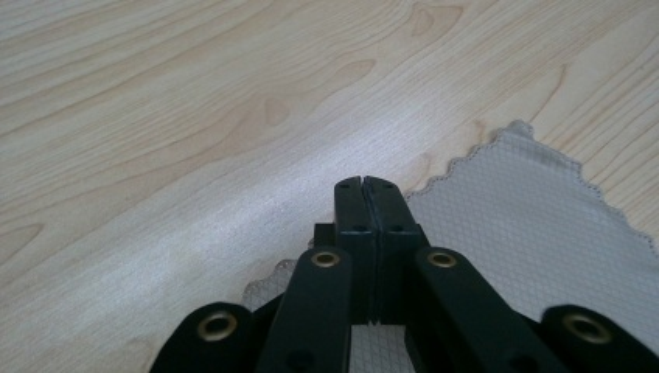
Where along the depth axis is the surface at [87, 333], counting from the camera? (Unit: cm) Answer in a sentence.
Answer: The distance from the camera to the surface at [87, 333] is 12.0 cm.
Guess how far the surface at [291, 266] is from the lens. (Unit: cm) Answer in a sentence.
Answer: The distance from the camera to the surface at [291, 266] is 13.2 cm.
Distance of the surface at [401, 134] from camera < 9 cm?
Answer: No
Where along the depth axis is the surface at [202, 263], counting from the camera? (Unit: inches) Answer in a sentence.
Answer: Seen from the camera, the surface at [202, 263] lies at a depth of 5.2 in.
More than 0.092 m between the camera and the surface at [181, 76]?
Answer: Yes
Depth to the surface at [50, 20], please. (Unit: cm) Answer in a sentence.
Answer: Relative to the camera, the surface at [50, 20] sits at a depth of 17.1 cm.
